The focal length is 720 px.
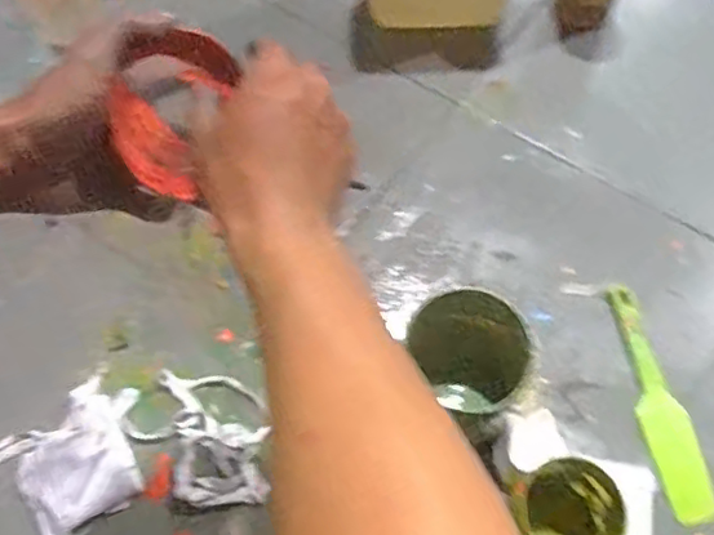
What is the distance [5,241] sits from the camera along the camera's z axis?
79.3cm

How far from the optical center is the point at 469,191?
0.84 m

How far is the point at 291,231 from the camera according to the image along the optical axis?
1.092ft

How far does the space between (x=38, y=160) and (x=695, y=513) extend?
2.060ft

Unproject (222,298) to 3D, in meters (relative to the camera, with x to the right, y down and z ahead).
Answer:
(-0.139, 0.032, 0.756)

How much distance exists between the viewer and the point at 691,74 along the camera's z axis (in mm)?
911

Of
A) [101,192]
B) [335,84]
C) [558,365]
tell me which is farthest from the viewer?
[335,84]

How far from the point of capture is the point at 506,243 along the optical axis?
2.629 ft

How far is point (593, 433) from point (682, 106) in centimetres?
44.1

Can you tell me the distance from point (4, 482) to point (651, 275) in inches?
27.08

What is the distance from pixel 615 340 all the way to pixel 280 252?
0.54 meters

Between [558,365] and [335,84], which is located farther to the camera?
[335,84]

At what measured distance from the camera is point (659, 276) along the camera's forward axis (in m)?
0.79

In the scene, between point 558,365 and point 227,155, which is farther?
point 558,365

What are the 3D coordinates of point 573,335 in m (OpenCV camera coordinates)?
(0.227, 0.071, 0.750)

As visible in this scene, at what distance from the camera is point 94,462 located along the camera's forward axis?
0.66 meters

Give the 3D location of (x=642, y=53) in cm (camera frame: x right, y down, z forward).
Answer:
(37.1, -27.9, 93.1)

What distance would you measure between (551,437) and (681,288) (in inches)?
8.97

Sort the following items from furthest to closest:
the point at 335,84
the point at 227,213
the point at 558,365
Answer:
the point at 335,84 > the point at 558,365 > the point at 227,213

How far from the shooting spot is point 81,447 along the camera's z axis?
26.11 inches

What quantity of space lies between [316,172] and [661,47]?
0.75 m

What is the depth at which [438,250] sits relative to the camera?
2.617 feet
